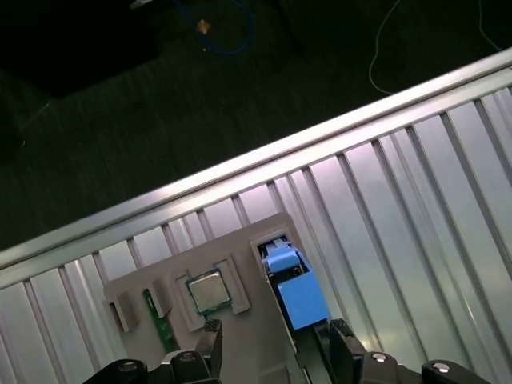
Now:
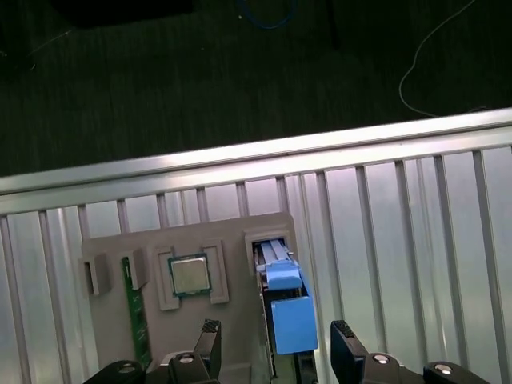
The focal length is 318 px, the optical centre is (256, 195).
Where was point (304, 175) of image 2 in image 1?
[291, 174]
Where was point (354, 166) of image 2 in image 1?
[334, 155]
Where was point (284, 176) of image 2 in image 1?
[273, 180]
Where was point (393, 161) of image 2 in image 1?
[369, 141]
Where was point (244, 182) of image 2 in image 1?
[238, 194]
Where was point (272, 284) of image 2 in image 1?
[273, 267]
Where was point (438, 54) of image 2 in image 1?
[396, 36]
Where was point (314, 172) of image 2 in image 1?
[300, 169]
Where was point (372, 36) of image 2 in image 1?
[331, 36]
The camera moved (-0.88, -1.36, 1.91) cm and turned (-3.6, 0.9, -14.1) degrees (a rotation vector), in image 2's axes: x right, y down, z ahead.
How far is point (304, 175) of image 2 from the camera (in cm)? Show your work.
Match in image 1: (291, 174)
Lens distortion: small
Without the rotation = (291, 174) rotated by (3.6, -0.9, 14.1) degrees = (293, 163)
Disparity in y = 163 − 175 = -12 px
Pixels from centre = 163 − 195 = -32 px
Depth = (focal length × move down − pixels from centre × move ahead) ÷ disparity = (318 × (-1.36) − (-32) × 1.91) ÷ (-12) = (-432.48 − (-61.12)) ÷ (-12) = -371.36 ÷ (-12) = 30.9 cm
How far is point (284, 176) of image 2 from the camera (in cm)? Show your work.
Match in image 1: (273, 180)
Lens distortion: small
Without the rotation = (273, 180) rotated by (3.6, -0.9, 14.1) degrees = (274, 164)
Disparity in y = 164 − 176 = -12 px
Pixels from centre = 164 − 195 = -31 px
Depth = (focal length × move down − pixels from centre × move ahead) ÷ disparity = (318 × (-1.36) − (-31) × 1.91) ÷ (-12) = (-432.48 − (-59.21)) ÷ (-12) = -373.27 ÷ (-12) = 31.1 cm
